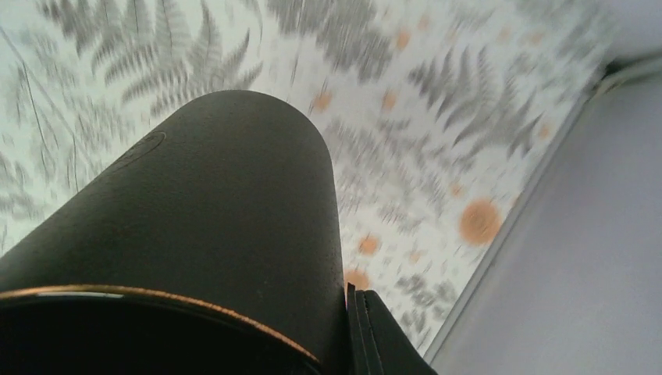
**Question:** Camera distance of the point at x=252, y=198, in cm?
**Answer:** 7.7 centimetres

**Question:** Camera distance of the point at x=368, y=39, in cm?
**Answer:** 29.8 centimetres

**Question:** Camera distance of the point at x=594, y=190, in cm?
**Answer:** 34.8 centimetres

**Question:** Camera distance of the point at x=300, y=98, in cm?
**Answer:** 28.6 centimetres

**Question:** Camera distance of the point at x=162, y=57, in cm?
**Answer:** 25.8 centimetres

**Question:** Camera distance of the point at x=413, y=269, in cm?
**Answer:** 32.0 centimetres

